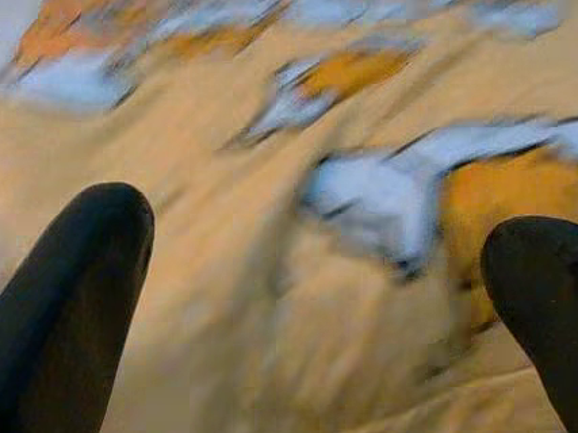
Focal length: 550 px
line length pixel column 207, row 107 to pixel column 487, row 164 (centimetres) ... 23.9
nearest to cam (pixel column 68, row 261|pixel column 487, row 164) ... pixel column 68, row 261
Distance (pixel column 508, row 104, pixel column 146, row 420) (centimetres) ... 36.9
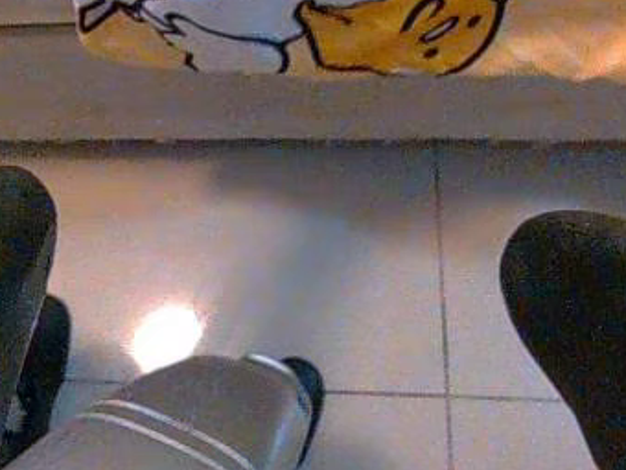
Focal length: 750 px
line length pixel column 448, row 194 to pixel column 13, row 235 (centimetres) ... 71.1
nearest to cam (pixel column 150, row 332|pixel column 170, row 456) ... pixel column 170, row 456
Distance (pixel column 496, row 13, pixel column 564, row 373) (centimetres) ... 42.1
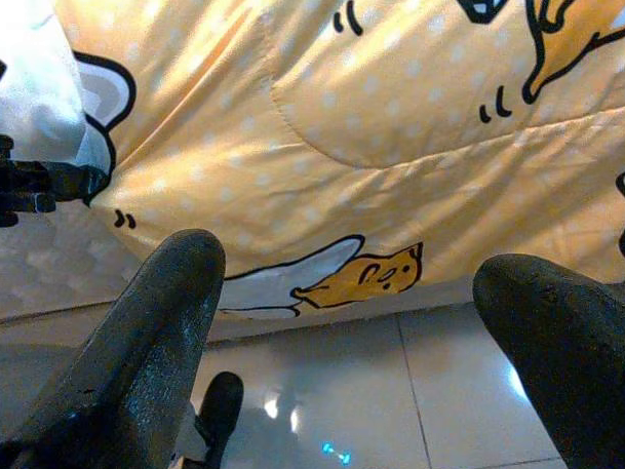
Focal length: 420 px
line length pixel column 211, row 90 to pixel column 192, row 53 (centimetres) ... 2.4
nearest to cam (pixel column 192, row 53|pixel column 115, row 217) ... pixel column 192, row 53
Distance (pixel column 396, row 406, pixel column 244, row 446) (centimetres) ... 26.0
